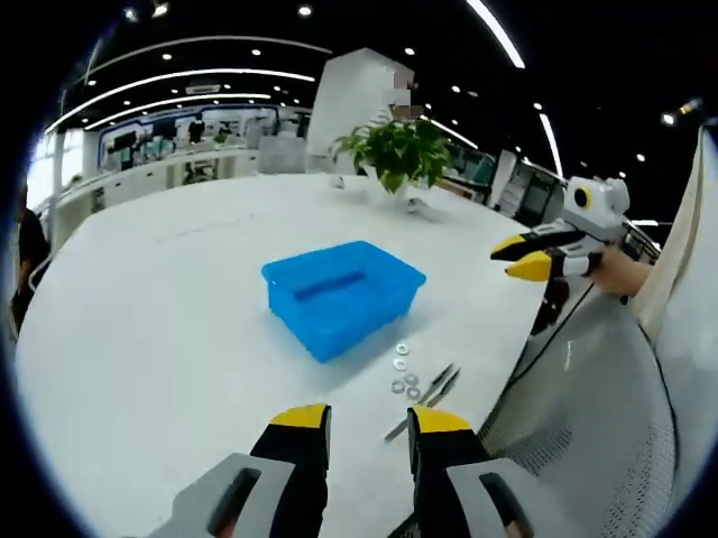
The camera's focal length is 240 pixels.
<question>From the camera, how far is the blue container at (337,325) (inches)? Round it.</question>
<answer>I'd estimate 8 in.</answer>
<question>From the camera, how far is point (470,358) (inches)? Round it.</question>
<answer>I'd estimate 11 in.</answer>
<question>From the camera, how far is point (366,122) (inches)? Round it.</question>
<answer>I'd estimate 98 in.</answer>
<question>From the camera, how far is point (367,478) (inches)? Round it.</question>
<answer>I'd estimate 6 in.</answer>
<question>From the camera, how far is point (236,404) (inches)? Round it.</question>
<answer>I'd estimate 6 in.</answer>
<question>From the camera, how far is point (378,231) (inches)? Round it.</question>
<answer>I'd estimate 22 in.</answer>
